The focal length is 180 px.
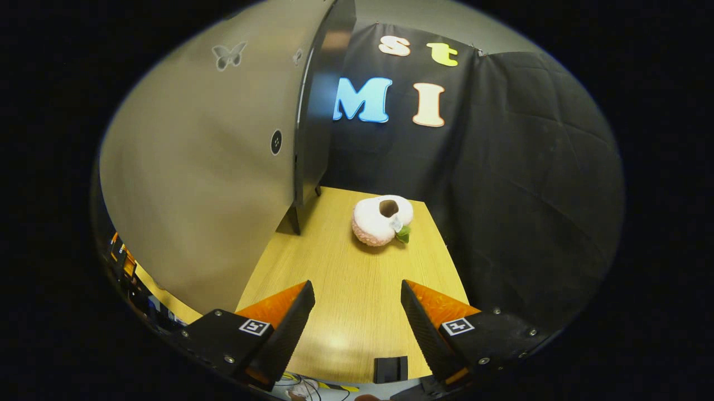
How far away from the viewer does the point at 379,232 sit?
414mm

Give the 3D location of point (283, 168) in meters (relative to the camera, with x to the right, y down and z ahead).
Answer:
(-0.136, -0.075, 0.298)

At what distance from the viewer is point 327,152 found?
617 millimetres

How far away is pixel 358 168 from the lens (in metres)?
0.853

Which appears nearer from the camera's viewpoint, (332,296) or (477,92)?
(332,296)

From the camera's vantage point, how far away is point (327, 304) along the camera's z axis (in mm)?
279

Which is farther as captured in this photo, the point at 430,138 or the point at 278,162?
the point at 430,138

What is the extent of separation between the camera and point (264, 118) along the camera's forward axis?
7.24 inches

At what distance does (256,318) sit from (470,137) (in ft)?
3.310

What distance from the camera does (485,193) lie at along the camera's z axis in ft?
2.130

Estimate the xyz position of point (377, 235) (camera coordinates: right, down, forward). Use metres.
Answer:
(0.046, 0.081, 0.413)

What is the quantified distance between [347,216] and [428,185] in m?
0.519

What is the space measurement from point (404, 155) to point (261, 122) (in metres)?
0.739

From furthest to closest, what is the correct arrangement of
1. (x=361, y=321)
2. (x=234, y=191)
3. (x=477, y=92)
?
(x=477, y=92)
(x=361, y=321)
(x=234, y=191)

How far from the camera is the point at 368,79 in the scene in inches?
26.73

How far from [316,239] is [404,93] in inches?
33.28

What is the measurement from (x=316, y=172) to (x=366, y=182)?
419 millimetres

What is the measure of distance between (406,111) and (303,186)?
686mm

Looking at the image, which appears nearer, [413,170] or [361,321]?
[361,321]

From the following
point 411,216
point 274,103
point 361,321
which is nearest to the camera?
point 274,103

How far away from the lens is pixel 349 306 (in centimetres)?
28.2

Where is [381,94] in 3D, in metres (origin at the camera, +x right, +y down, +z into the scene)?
(0.116, -0.612, 0.708)

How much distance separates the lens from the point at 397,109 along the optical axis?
0.739m
